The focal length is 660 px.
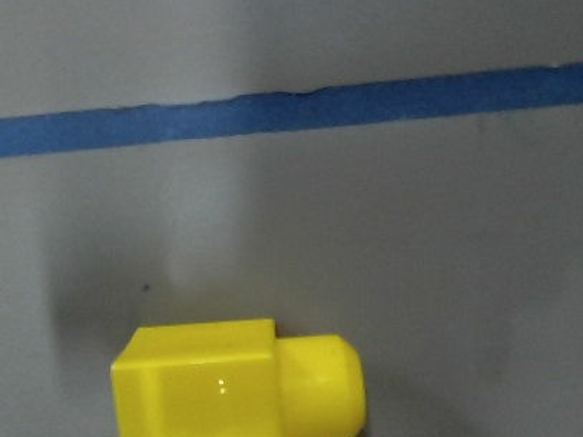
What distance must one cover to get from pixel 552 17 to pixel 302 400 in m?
0.11

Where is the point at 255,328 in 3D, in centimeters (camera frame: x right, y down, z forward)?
(-0.9, 2.8, 16.9)

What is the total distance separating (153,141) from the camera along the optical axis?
0.17m

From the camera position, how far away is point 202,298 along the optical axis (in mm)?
178

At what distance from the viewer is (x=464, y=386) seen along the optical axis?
0.595ft

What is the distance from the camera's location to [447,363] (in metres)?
0.18

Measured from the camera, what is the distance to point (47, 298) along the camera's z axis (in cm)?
17.7

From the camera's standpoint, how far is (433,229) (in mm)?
176

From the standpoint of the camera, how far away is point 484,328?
180 mm

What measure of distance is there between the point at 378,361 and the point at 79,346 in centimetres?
8.2

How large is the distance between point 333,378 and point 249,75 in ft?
0.26

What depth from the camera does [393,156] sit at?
0.570 ft

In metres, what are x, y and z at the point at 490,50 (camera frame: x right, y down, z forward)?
(0.050, -0.042, 0.171)

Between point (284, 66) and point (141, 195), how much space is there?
0.164 feet

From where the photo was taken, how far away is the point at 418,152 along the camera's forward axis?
0.17 meters

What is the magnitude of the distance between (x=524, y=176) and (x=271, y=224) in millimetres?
67

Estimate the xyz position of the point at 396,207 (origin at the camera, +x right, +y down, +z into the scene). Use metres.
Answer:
(0.027, -0.003, 0.175)

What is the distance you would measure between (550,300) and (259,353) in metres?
0.08
